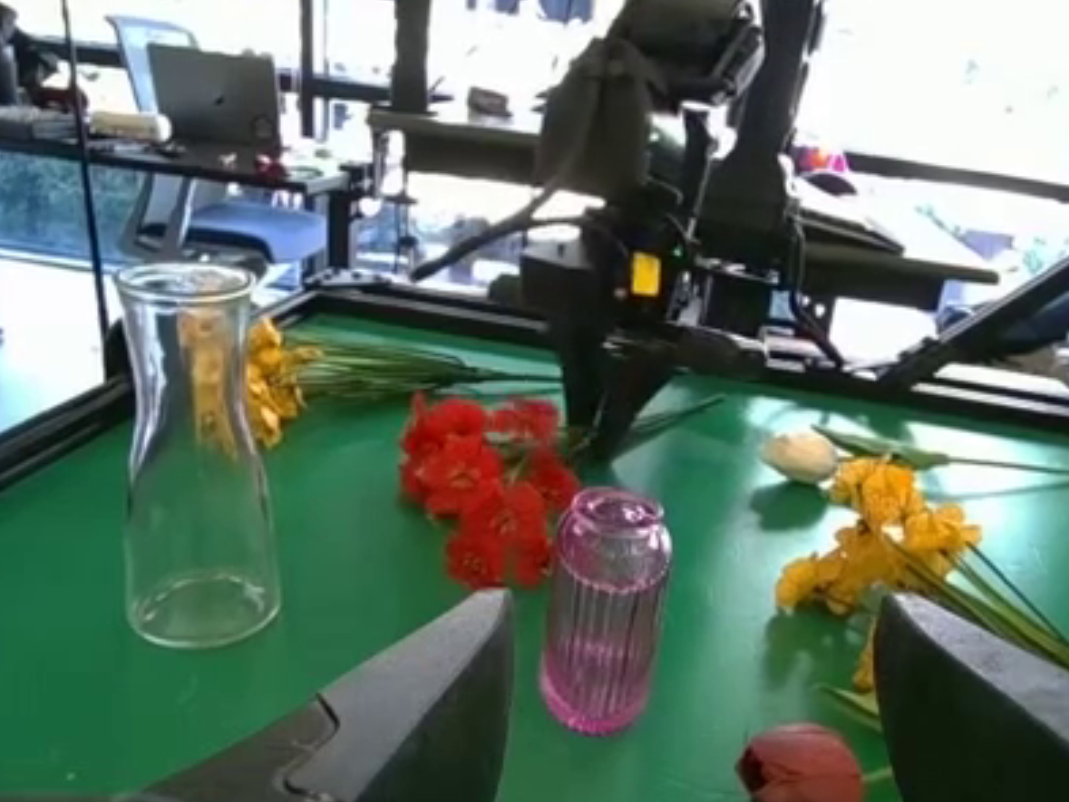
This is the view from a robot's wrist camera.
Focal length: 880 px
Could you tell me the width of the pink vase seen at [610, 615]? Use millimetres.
42 millimetres.

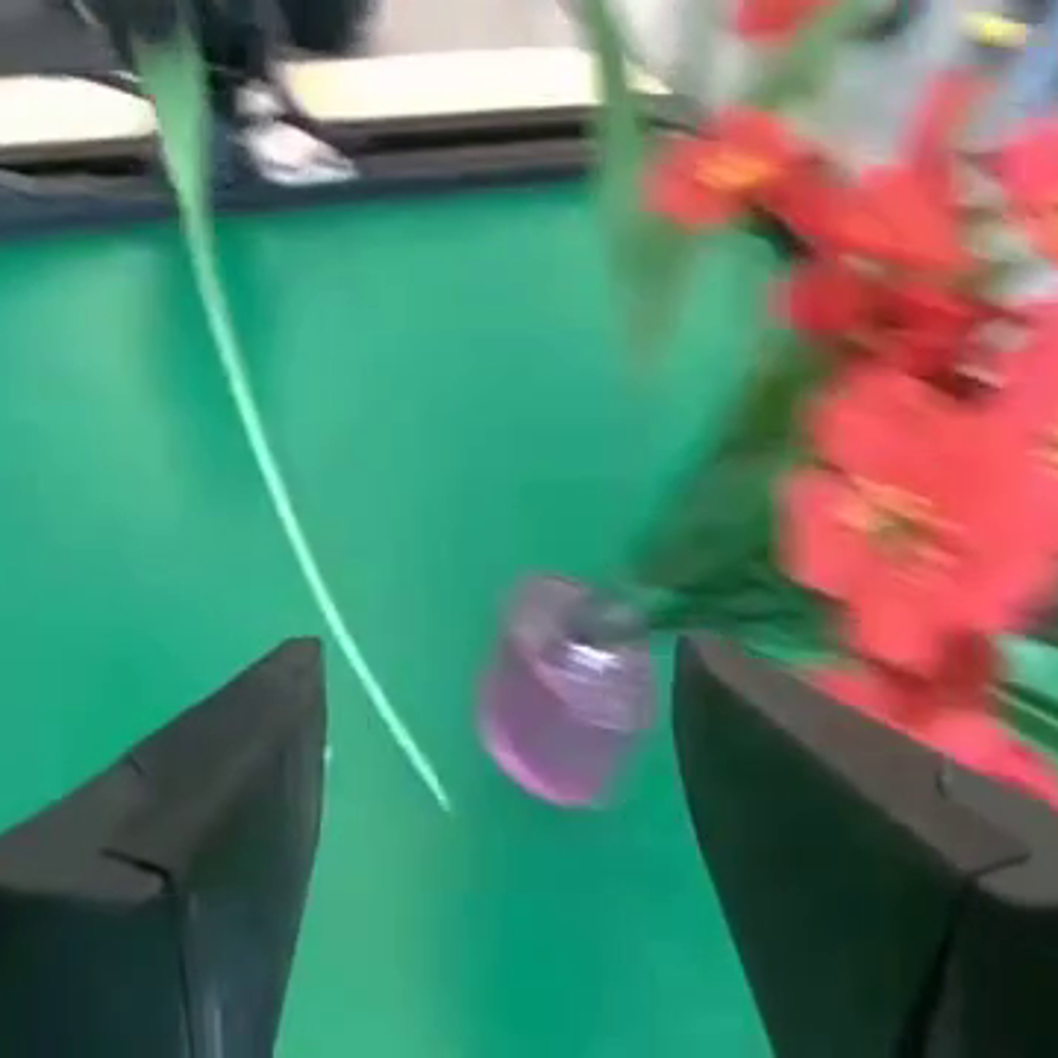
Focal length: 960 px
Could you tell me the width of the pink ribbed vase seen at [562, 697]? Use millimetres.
66 millimetres.

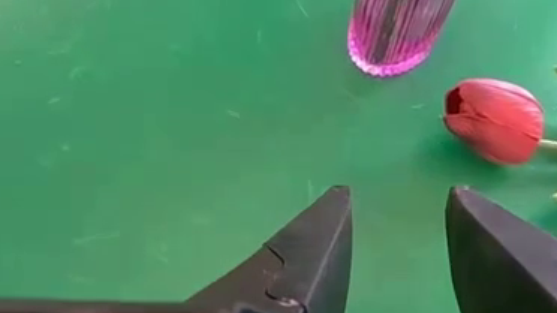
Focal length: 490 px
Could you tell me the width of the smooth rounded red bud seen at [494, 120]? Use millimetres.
46 millimetres.

